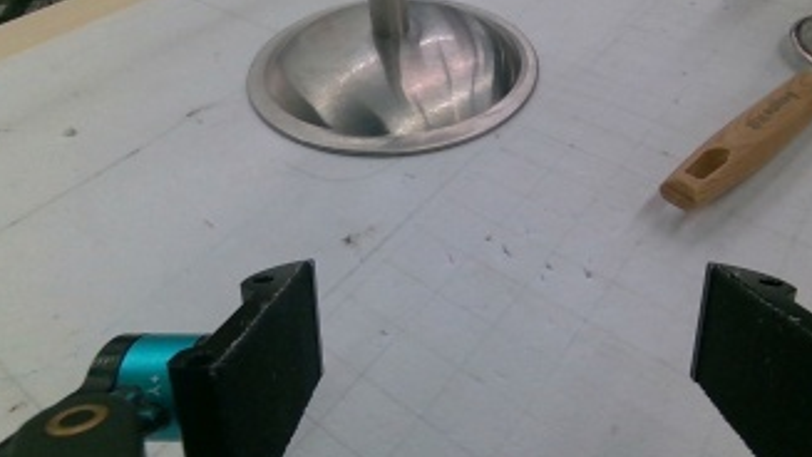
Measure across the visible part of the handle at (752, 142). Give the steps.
Physical size ~ 2.0 cm
Edges: (736, 120), (766, 159)
Size in pixels = sqrt((766 - 736)**2 + (159 - 120)**2) = 49 px
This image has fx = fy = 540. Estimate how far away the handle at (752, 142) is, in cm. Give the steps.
Depth = focal length * physical size / size in pixels = 540 * 2.0 / 49 = 22.0 cm
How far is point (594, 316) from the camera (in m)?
0.181
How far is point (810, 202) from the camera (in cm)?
21.5
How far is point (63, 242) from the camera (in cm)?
20.4
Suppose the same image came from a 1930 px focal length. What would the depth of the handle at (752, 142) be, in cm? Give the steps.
Depth = focal length * physical size / size in pixels = 1930 * 2.0 / 49 = 78.8 cm
